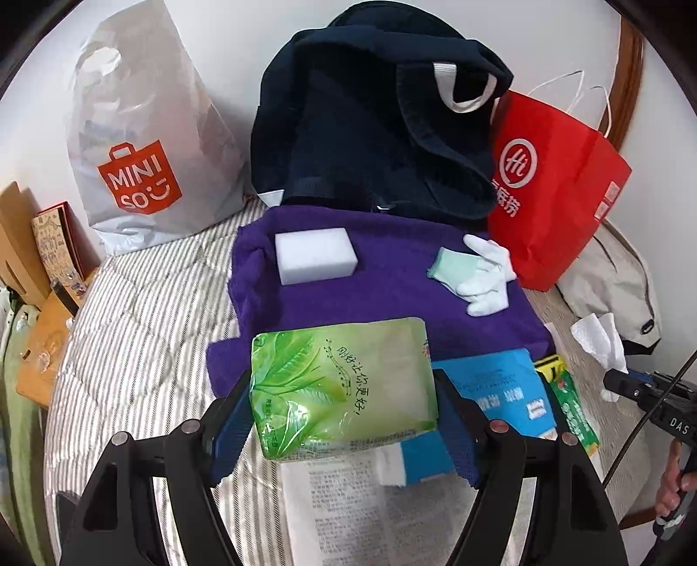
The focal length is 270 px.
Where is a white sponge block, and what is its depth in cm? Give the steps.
Pixel: (316, 256)
Endpoints: (277, 260), (354, 249)
Apparent size = sqrt((354 - 277)^2 + (260 - 249)^2) = 78 px
Real size: about 8.3 cm
Depth = focal length * real size / apparent size = 270 * 8.3 / 78 = 28.7 cm
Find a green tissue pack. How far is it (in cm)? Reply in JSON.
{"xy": [339, 387], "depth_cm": 9.5}
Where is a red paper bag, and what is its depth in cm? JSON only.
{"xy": [553, 186], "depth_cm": 24.9}
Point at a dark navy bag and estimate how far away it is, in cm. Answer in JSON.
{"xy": [374, 130], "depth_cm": 32.8}
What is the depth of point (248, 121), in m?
0.338
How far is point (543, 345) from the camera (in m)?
0.245
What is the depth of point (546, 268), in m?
0.323
